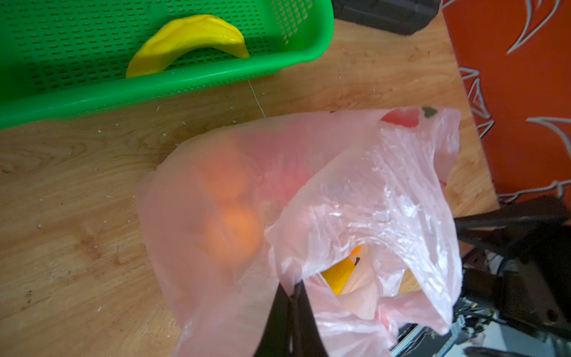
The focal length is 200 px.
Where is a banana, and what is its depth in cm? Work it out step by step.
Position in the image: (187, 34)
Opposite edges: (138, 50), (240, 33)
Size in pixels = sqrt((240 - 138)^2 + (50 - 33)^2) = 103 px
Physical size ≈ 12.0 cm
Distance = focal length * physical size / size in pixels = 200 * 12.0 / 103 = 23.3 cm
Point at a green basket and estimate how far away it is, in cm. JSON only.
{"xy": [70, 43], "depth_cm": 22.1}
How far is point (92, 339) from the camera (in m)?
0.209
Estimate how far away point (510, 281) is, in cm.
34.4
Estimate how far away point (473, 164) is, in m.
0.498
